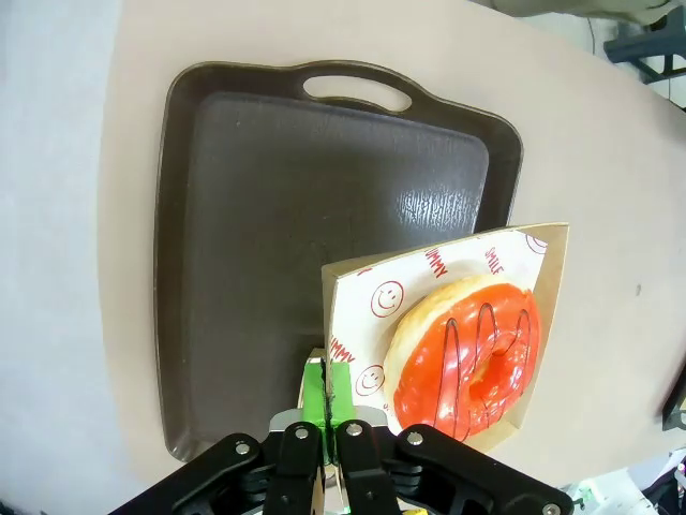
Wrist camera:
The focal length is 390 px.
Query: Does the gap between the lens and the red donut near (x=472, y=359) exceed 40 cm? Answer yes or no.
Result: no
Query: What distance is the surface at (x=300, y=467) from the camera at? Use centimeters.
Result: 8.4 cm
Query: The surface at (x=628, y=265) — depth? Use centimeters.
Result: 38.7 cm
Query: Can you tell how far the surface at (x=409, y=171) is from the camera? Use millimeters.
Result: 318 mm
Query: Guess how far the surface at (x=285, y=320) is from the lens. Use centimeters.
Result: 34.9 cm
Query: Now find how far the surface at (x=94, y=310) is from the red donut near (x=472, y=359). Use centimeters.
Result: 35.3 cm
